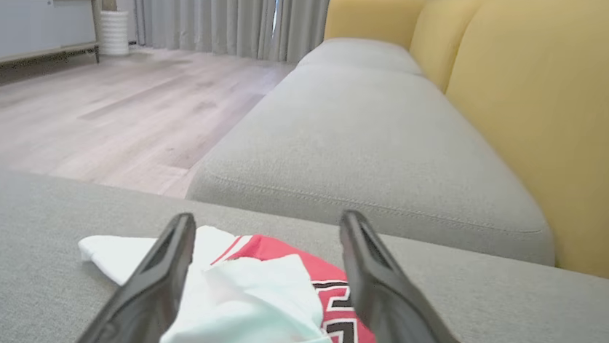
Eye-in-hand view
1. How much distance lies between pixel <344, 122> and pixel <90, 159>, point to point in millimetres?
1010
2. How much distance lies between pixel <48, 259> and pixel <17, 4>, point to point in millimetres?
2420
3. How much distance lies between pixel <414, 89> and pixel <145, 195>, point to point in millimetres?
967
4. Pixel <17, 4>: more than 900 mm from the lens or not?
Yep
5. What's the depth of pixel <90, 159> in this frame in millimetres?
1254
